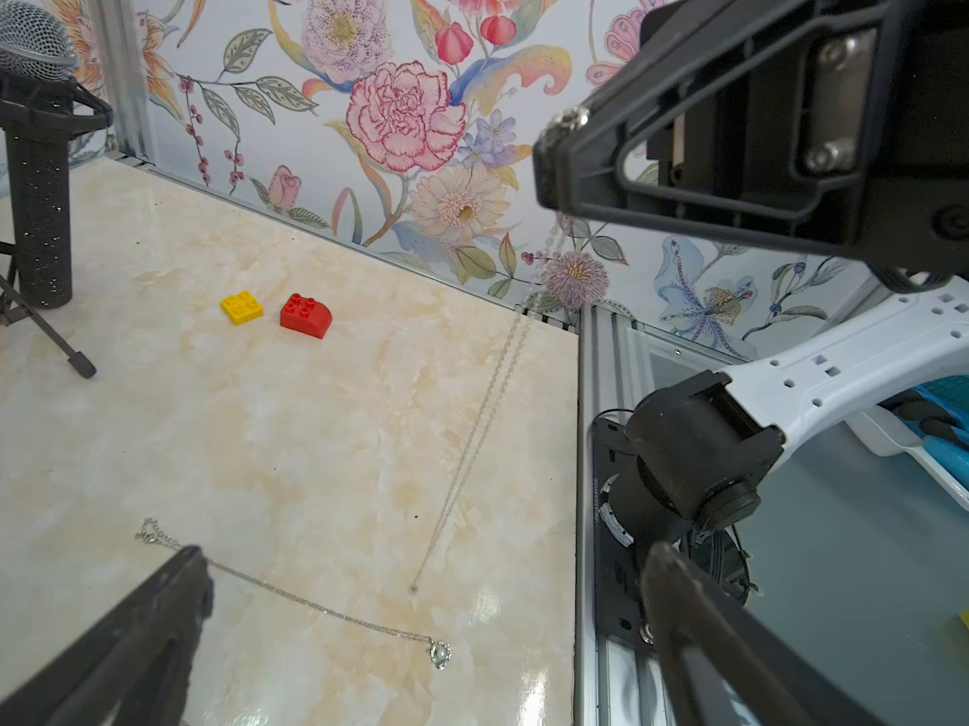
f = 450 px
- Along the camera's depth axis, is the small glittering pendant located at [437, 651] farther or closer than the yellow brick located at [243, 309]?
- Closer
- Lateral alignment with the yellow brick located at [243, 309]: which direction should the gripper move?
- Left
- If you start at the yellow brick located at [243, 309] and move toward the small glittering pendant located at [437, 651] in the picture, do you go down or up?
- Down
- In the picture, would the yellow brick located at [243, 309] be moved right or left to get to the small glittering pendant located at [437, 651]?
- Right
